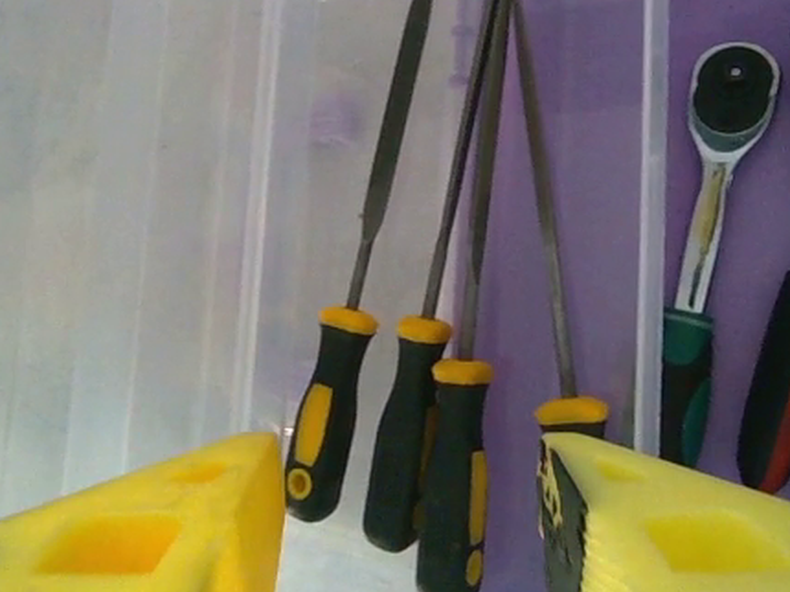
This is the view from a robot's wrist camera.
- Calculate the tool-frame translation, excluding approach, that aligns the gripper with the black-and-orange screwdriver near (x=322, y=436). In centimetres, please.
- left: 2.3 centimetres; down: 7.7 centimetres
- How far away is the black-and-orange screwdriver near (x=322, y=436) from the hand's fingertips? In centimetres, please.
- roughly 11.6 centimetres
